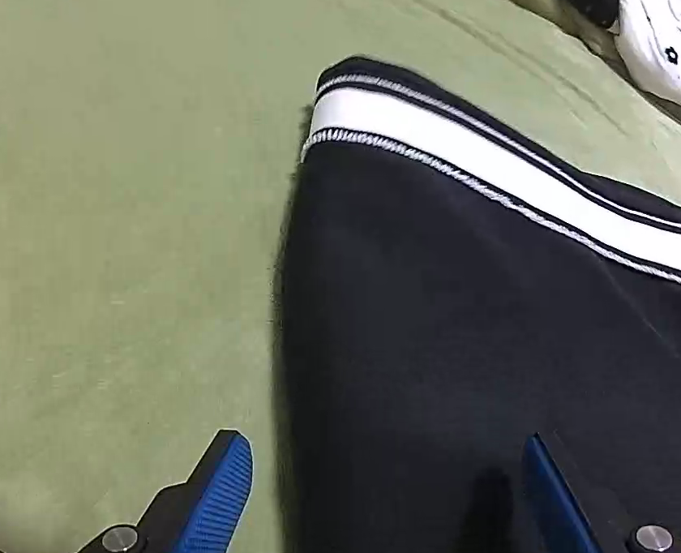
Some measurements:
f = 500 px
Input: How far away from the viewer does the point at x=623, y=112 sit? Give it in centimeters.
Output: 46.4 cm
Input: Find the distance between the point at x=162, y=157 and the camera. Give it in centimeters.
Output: 19.9 cm
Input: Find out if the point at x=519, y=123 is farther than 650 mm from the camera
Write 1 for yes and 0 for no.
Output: 0
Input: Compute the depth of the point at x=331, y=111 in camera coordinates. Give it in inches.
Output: 8.3 in
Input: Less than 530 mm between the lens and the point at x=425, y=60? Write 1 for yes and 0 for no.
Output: 1
